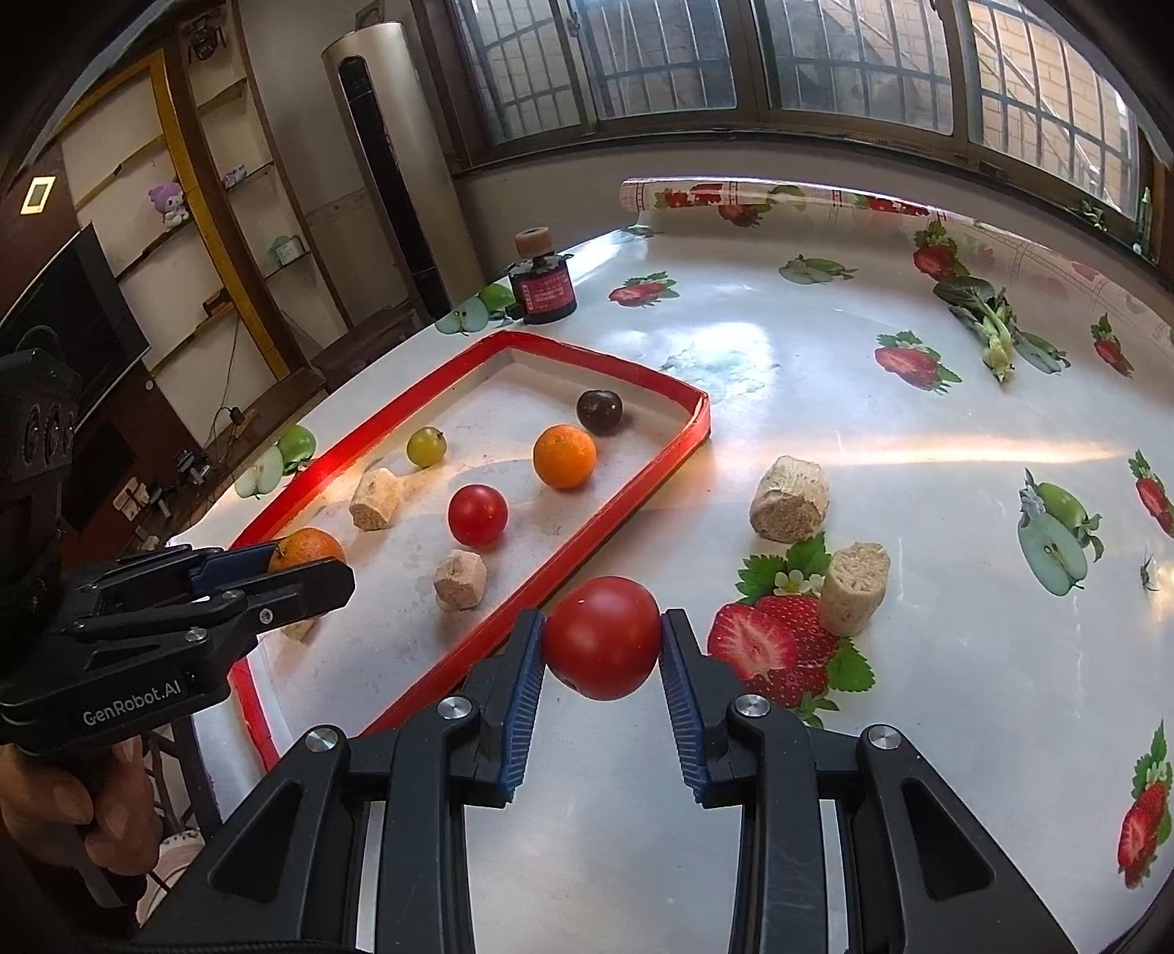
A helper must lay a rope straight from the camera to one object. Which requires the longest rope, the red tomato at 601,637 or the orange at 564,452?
the orange
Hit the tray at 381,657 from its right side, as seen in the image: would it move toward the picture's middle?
no
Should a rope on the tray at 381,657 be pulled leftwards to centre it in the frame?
no
